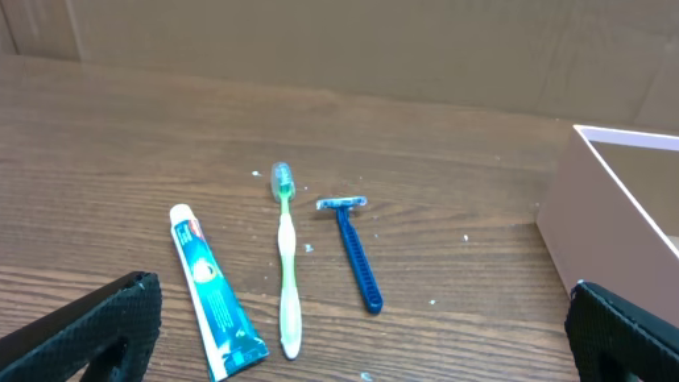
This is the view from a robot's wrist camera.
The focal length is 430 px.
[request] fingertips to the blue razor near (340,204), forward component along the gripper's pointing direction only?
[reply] 24 centimetres or so.
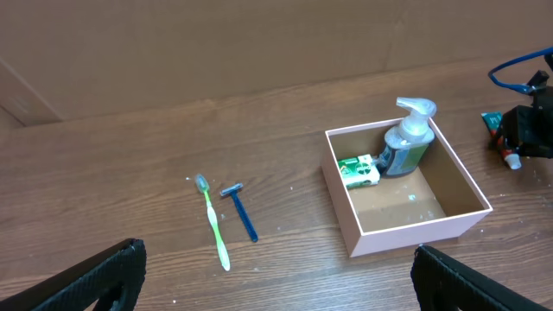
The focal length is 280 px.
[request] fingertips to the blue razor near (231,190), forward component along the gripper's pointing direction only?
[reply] 37 centimetres or so.
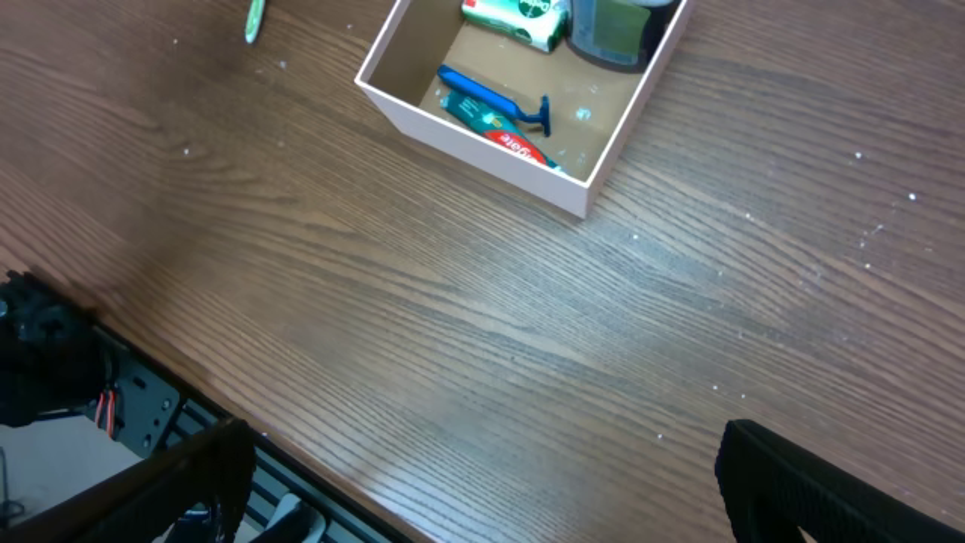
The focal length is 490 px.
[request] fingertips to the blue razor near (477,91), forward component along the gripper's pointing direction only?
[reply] 37 centimetres or so.
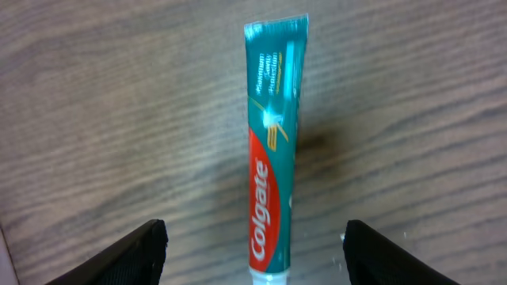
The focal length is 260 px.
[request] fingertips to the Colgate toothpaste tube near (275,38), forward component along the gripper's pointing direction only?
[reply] 7 centimetres or so.
